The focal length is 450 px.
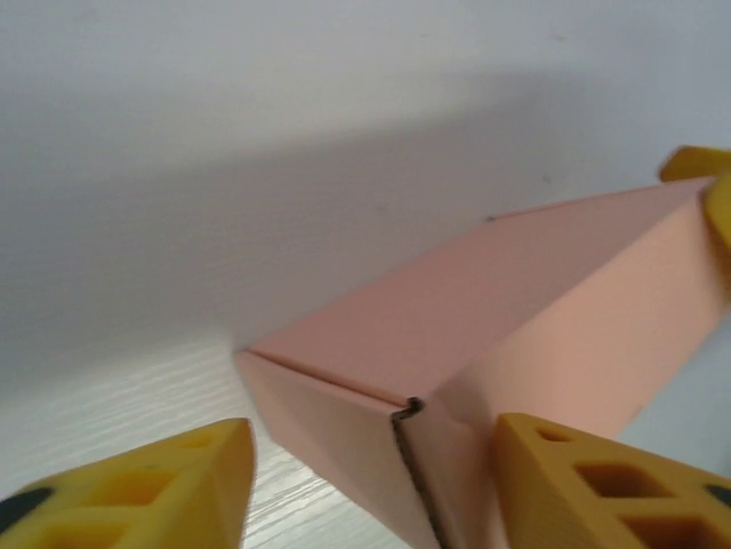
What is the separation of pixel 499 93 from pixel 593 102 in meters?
0.088

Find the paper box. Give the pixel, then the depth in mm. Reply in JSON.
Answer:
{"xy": [480, 332], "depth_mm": 95}

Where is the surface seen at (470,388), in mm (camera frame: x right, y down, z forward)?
(20, 21, 83)

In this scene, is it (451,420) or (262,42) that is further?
(262,42)

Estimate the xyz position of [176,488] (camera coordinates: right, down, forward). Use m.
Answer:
(-0.027, 0.031, 0.064)

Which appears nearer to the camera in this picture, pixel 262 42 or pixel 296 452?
pixel 296 452

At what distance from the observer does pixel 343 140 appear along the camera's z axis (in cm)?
19.3

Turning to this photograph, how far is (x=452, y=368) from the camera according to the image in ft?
0.275

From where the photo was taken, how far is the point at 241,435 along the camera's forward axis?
0.283ft

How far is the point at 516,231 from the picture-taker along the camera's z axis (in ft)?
0.578

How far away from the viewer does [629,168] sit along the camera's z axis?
0.306m

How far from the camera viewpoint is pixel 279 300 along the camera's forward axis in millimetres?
174

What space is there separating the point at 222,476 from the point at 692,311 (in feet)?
0.437

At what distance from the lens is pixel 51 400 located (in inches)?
5.33

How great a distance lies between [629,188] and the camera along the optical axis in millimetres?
304

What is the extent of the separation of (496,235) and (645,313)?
0.249ft

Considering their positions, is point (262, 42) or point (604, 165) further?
point (604, 165)

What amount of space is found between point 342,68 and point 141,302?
5.02 inches
